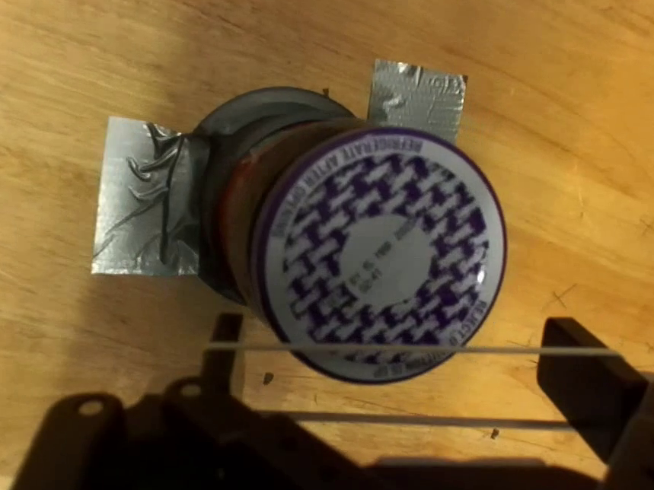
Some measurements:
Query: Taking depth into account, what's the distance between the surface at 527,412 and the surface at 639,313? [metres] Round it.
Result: 0.09
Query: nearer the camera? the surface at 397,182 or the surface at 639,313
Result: surface at 397,182
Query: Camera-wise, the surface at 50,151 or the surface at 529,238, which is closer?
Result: surface at 50,151
